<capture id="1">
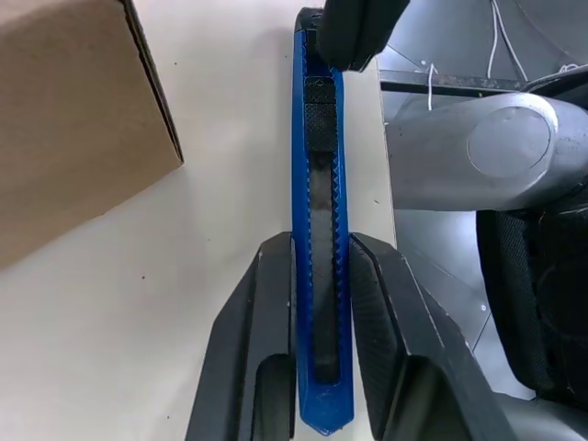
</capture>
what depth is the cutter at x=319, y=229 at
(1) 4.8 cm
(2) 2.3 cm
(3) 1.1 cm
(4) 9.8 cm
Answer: 4
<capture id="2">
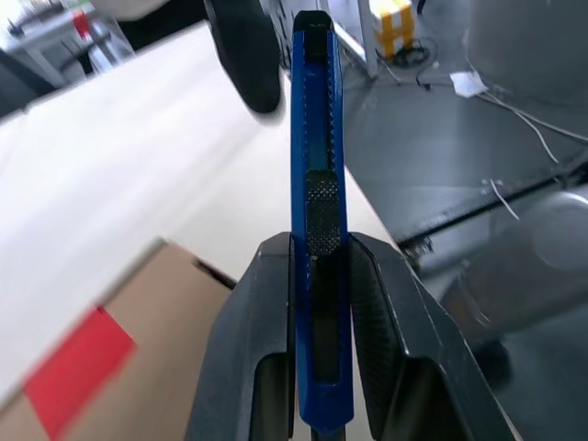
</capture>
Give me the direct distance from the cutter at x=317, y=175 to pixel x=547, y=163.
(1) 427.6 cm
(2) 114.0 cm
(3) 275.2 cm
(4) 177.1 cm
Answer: 2
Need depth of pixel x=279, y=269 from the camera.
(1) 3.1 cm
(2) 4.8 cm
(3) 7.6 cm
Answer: 3
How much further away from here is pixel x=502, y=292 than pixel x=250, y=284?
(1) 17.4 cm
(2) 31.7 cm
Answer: 2
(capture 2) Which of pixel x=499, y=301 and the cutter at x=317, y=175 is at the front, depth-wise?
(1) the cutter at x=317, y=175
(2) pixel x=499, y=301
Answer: 1
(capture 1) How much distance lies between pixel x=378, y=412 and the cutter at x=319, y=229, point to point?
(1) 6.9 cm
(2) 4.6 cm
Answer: 2
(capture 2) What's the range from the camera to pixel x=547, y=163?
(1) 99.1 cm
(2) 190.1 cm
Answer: 1
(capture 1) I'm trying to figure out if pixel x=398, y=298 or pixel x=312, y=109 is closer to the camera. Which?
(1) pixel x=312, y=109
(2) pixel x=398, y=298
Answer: 2
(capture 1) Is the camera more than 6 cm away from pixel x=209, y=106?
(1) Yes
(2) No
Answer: 1
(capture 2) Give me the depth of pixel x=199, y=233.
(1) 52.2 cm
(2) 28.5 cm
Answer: 2
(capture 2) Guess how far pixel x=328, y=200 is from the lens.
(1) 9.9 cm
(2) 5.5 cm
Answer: 1
